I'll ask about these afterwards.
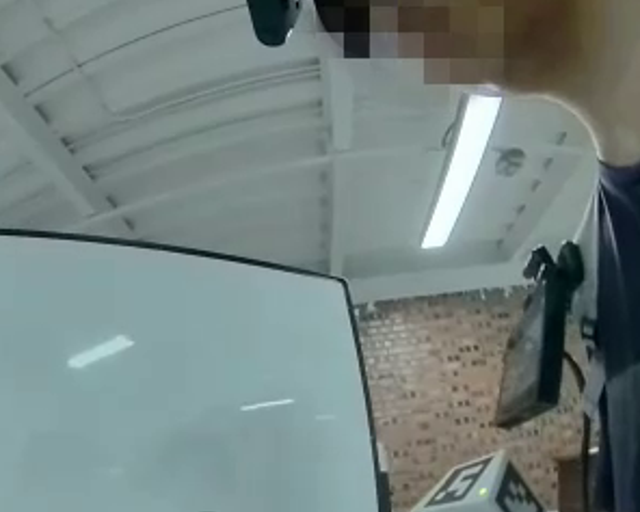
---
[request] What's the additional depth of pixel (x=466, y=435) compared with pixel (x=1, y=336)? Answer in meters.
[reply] 1.8 m
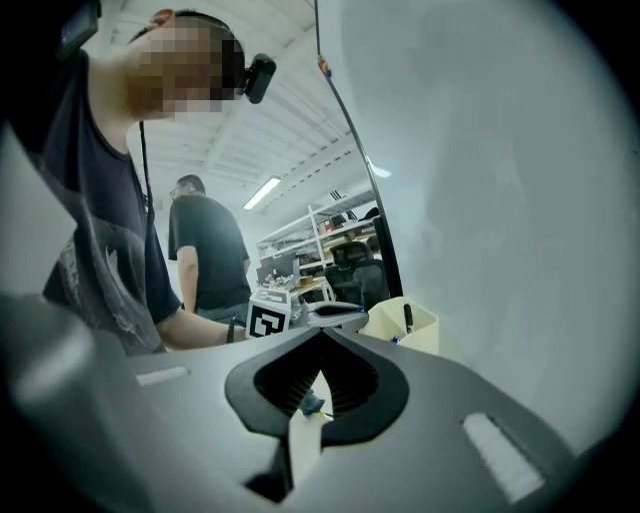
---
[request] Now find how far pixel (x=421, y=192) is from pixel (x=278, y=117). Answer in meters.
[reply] 2.2 m
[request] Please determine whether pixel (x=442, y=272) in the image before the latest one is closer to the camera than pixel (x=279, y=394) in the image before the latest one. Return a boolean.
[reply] False
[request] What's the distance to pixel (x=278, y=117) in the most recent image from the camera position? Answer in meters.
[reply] 1.4 m
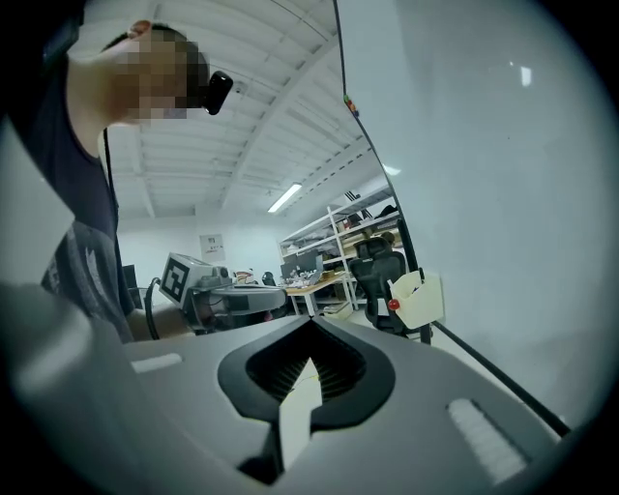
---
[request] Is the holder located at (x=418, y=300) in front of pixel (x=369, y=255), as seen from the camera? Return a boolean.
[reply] True
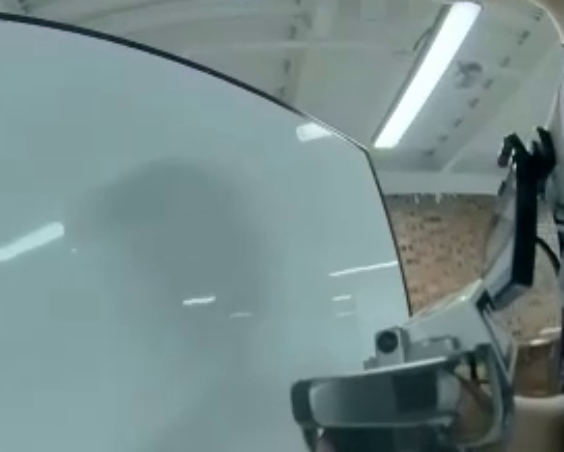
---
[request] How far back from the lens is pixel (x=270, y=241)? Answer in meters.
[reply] 0.5 m
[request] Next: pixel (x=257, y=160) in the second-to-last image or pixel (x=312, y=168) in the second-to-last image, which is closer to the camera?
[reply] Pixel (x=257, y=160) in the second-to-last image
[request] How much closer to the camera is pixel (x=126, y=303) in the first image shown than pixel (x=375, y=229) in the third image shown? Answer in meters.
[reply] 1.6 m
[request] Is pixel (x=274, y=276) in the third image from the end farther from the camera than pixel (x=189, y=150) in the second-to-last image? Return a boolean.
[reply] True
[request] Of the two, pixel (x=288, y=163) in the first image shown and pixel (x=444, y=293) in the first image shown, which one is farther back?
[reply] Pixel (x=444, y=293) in the first image shown
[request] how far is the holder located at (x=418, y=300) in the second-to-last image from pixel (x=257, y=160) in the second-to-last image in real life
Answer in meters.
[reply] 2.6 m
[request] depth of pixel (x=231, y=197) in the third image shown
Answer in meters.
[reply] 2.8 m
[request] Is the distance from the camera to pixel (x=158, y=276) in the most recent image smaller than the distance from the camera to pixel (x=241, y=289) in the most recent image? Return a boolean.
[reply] True
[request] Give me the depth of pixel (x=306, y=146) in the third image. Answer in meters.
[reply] 2.1 m
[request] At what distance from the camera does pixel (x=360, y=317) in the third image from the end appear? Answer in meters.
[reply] 0.2 m
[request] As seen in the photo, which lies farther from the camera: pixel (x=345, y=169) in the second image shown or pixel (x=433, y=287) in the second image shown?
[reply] Pixel (x=345, y=169) in the second image shown
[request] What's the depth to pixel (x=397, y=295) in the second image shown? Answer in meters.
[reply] 0.3 m
